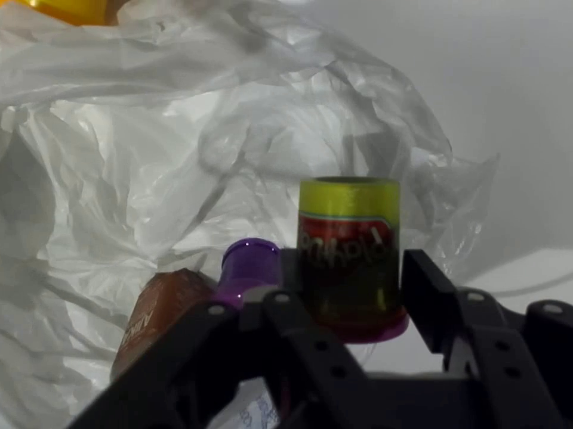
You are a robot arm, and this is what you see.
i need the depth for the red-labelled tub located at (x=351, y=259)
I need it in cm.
About 14.9 cm.

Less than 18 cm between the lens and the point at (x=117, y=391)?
Yep.

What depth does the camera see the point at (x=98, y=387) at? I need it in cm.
About 29.9 cm.

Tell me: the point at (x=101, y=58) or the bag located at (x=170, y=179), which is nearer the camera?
The point at (x=101, y=58).

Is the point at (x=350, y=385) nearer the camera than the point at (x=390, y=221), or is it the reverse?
The point at (x=350, y=385).

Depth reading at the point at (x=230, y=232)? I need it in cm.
About 28.7 cm.

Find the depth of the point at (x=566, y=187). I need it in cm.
About 28.5 cm.

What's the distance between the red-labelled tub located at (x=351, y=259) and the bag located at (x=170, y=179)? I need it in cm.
About 15.5 cm.

